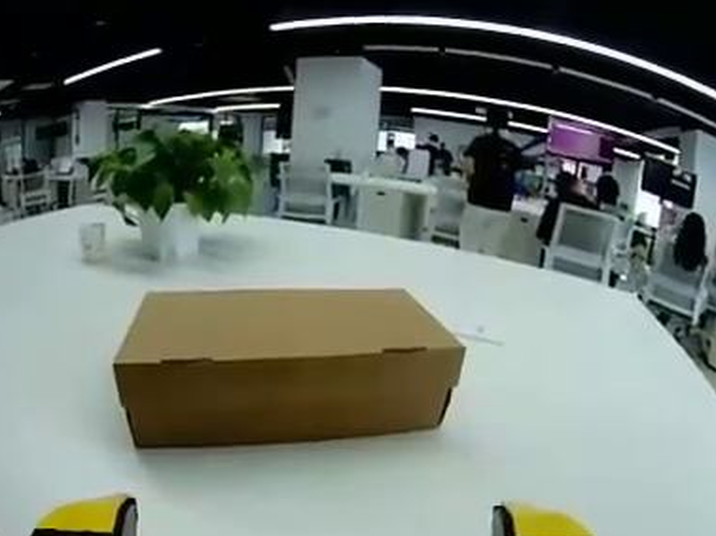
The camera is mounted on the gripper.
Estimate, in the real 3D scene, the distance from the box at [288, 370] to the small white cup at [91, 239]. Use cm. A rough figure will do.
Approximately 74cm.
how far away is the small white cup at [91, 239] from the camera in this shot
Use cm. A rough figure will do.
The camera is 77cm from the small white cup at [91, 239].
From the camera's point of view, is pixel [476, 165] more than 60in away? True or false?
true
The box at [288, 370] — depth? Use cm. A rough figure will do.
Roughly 30cm from the viewpoint.
